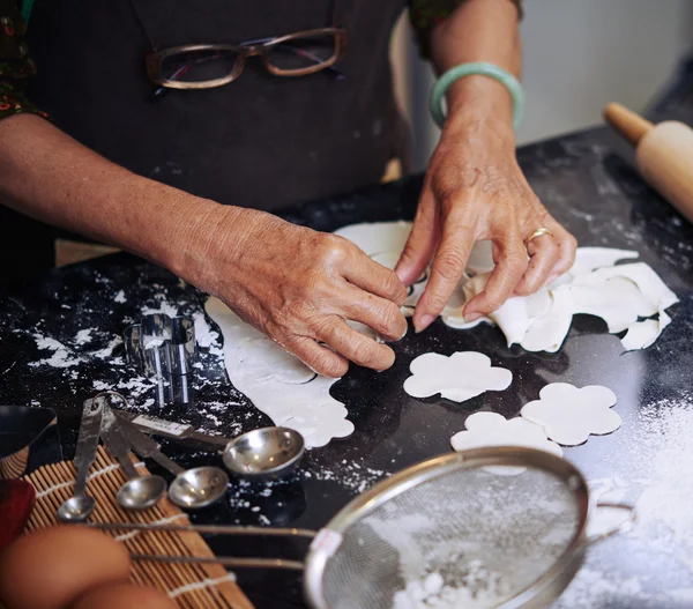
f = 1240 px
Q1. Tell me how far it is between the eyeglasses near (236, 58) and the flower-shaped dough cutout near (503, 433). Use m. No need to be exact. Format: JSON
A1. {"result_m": 0.34}

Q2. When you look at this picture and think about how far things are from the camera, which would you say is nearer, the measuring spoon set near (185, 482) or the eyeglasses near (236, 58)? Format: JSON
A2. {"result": "measuring spoon set"}

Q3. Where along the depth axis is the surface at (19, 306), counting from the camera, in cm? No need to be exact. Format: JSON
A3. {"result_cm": 79}

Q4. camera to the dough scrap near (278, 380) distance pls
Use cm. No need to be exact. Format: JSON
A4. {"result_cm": 71}

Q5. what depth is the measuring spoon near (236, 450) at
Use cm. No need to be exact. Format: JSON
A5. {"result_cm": 64}

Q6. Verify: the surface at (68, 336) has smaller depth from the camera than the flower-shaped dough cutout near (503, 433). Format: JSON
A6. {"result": false}

